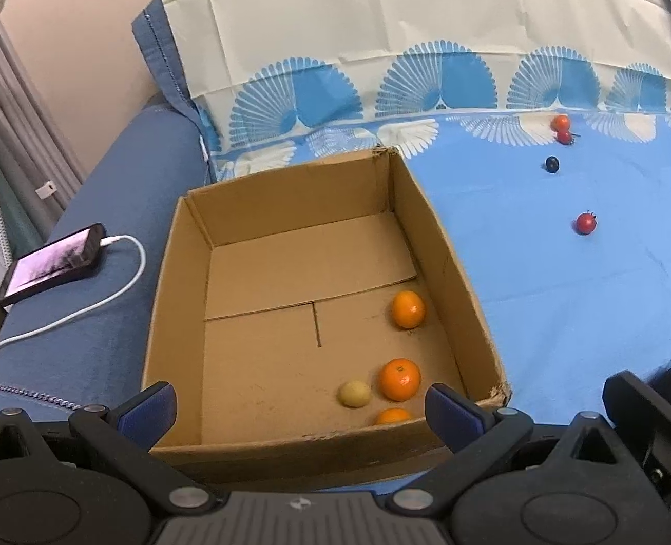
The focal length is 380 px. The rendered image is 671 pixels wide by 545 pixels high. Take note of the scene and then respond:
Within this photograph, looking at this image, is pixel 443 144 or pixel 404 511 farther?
pixel 443 144

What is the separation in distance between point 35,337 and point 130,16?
81.1cm

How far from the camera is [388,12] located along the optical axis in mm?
611

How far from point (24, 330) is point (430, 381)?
42.3 cm

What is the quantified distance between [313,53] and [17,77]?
31.46 inches

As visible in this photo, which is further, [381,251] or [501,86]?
[501,86]

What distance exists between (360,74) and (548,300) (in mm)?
538

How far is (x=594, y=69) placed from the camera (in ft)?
2.132

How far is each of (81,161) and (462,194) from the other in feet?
3.433

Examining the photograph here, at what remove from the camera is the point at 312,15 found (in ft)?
1.997

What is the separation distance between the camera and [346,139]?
0.736 metres

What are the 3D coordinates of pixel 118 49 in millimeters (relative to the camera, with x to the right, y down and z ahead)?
(-528, -576, 724)

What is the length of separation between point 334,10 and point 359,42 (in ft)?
0.263

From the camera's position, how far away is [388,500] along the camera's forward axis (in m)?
0.059

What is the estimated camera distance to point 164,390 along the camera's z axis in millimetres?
117

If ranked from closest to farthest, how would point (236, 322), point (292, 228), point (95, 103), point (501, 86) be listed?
point (236, 322) < point (292, 228) < point (501, 86) < point (95, 103)

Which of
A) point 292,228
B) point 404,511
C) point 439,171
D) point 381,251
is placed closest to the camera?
point 404,511

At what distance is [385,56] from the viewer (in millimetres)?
661

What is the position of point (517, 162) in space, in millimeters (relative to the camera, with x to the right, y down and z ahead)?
(330, -201, 615)

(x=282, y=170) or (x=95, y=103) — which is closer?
(x=282, y=170)

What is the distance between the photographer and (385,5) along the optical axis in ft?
1.979

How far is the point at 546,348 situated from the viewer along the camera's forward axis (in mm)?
383

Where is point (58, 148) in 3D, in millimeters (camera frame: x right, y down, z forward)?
(-777, -371, 834)
